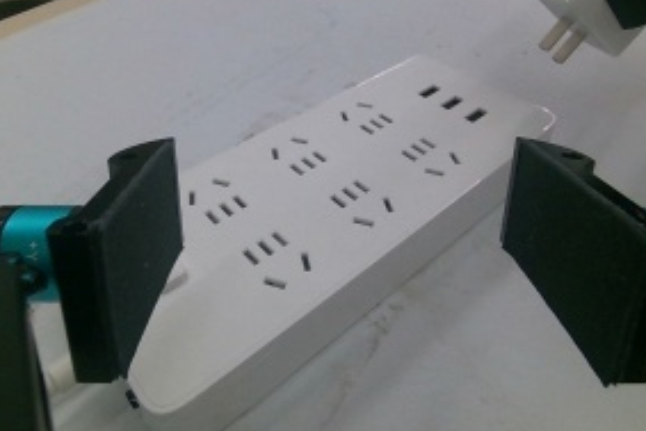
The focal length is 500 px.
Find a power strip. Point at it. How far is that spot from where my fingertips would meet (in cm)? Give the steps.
Where the fingertips would meet: pixel (341, 199), depth: about 11.4 cm
Power strip: pixel (325, 208), depth: about 19.3 cm
Ahead = object depth - fingertip depth = 19.3 - 11.4 = 7.9 cm
Right of the fingertips: about 0.0 cm
Down from the fingertips: about 0.9 cm
Total distance = sqrt(ahead^2 + right^2 + down^2) = sqrt(7.9^2 + 0.0^2 + 0.9^2) = 8.0 cm
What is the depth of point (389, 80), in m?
0.264
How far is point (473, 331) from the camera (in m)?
0.184
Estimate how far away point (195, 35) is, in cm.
37.9
